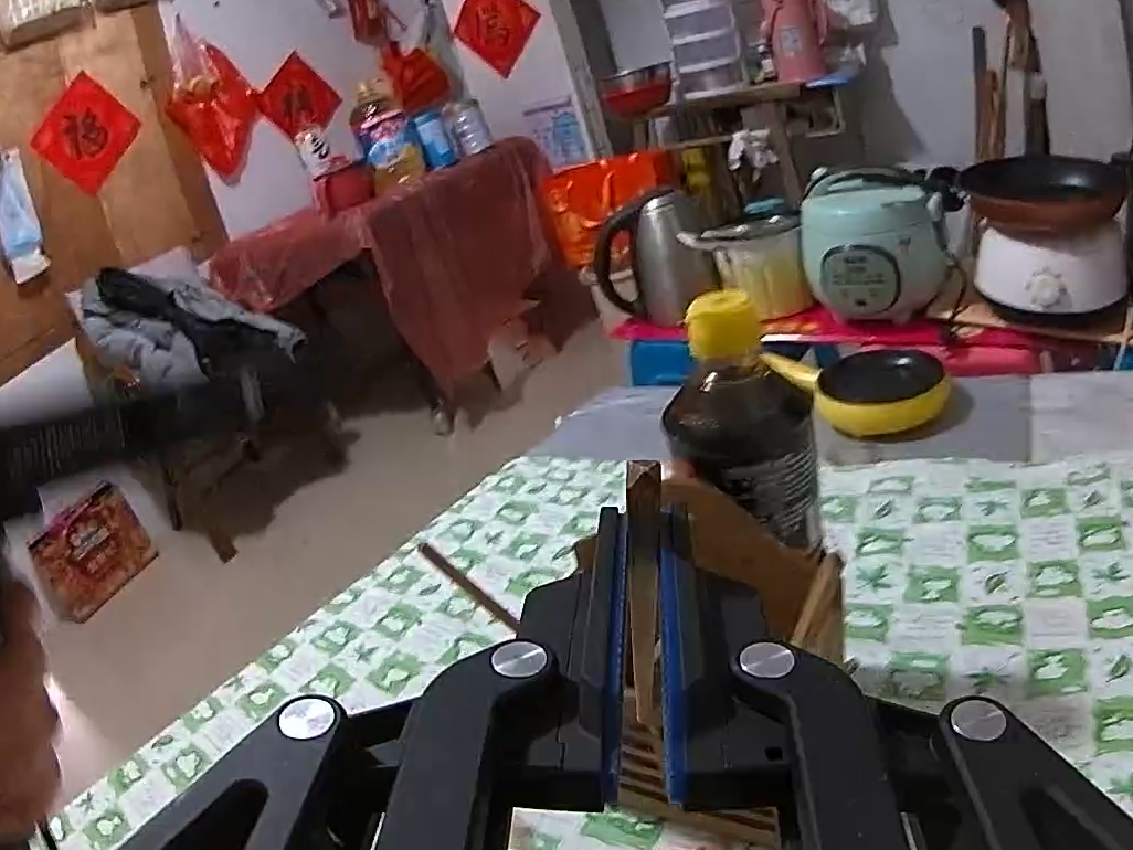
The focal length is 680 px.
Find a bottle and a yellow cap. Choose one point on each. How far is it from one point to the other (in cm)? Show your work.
Bottle: pixel (739, 427), depth ≈ 30.5 cm
Yellow cap: pixel (720, 322), depth ≈ 30.8 cm
Offset across the image ≈ 4.8 cm
Depth offset = 30.8 - 30.5 = 0.3 cm
Straight-line distance = √(offset across the image² + depth offset²) = √(4.8² + 0.3²) = 4.8 cm
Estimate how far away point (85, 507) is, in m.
1.542
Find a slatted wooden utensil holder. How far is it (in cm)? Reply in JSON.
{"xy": [800, 586], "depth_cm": 28.8}
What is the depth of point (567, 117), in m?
2.455
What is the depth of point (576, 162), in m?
2.521
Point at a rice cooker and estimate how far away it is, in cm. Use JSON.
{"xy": [874, 237], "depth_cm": 88.8}
